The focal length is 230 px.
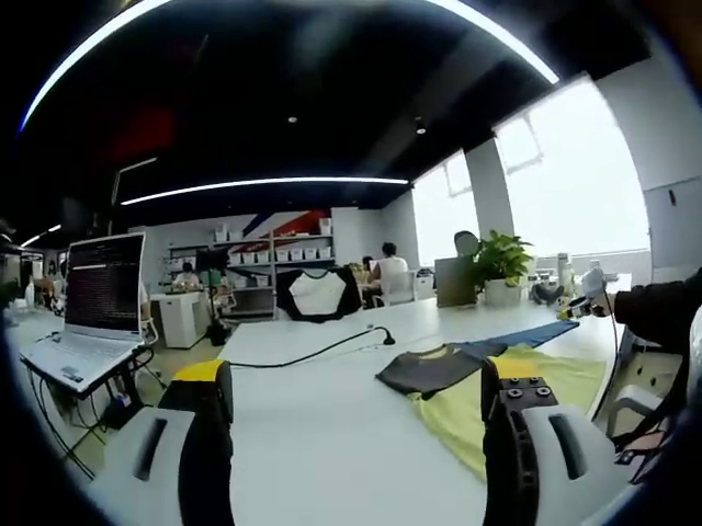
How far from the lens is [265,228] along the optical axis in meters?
5.207

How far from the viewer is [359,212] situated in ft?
19.061

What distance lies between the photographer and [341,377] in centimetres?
47.6

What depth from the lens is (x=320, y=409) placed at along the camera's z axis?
34.5cm

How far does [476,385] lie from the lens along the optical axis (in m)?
0.350

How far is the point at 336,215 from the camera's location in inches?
222.03

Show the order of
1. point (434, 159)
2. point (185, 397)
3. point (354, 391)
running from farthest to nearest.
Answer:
point (434, 159), point (354, 391), point (185, 397)

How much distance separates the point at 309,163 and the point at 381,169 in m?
1.315

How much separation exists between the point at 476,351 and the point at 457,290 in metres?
0.651

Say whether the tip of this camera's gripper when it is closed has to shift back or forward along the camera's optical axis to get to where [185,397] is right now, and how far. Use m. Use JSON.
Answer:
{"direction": "back", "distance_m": 0.065}

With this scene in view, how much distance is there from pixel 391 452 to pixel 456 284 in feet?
3.315

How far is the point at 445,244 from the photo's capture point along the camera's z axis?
3818mm

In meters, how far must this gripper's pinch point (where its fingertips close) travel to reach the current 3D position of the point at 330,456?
0.234

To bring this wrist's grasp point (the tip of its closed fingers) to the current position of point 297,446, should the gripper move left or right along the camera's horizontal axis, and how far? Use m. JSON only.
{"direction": "left", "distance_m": 0.085}

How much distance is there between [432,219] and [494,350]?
3.911 metres

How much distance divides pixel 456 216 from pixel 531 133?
1874mm

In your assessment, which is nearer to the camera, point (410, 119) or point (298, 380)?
point (298, 380)

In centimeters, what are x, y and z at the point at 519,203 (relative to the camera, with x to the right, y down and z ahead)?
(196.8, -70.2, 227.7)

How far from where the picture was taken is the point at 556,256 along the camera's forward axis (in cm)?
180.2

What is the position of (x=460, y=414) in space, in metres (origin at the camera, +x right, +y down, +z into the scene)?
(0.157, 0.240, 0.274)

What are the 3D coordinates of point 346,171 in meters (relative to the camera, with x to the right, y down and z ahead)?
(-0.244, -1.649, 4.060)

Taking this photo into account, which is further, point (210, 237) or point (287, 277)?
point (210, 237)

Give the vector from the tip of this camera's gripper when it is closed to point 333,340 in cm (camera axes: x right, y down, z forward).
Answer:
(-8.5, 22.8, 64.2)

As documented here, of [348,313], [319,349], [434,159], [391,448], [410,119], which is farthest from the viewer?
[434,159]

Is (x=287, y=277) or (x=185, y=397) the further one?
(x=287, y=277)

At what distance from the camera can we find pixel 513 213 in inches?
93.65

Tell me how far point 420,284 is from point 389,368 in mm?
3076
